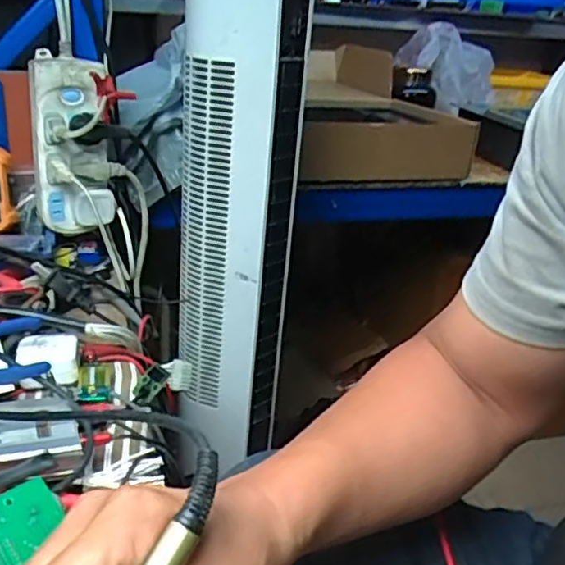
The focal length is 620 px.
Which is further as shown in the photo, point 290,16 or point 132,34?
point 132,34

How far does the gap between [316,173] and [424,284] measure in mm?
640

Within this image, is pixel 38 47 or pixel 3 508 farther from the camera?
pixel 38 47

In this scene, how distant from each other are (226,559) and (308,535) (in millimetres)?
61

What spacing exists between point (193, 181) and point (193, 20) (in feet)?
0.606

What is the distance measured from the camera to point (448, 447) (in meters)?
0.377

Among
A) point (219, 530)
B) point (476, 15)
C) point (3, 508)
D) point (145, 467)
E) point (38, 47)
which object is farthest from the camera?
point (476, 15)

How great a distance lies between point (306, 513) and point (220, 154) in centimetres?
49.0

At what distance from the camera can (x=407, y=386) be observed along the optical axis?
1.269 ft

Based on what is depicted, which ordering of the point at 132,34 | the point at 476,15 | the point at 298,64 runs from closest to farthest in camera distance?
the point at 298,64 → the point at 132,34 → the point at 476,15

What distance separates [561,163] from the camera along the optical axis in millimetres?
307

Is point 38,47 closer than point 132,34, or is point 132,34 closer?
point 38,47

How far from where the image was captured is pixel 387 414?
0.368 m

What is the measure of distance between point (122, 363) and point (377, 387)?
9.93 inches

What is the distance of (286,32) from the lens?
638 millimetres

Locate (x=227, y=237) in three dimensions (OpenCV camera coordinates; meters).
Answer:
(-0.068, -0.055, 0.756)

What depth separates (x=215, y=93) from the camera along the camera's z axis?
2.244ft

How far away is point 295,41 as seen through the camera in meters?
0.646

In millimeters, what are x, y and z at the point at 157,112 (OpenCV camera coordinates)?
(-164, -222, 799)

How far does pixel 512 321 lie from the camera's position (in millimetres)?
358

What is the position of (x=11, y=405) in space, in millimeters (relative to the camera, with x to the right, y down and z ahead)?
(-189, 86, 424)

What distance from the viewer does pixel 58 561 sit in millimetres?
216

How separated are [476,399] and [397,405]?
61 millimetres
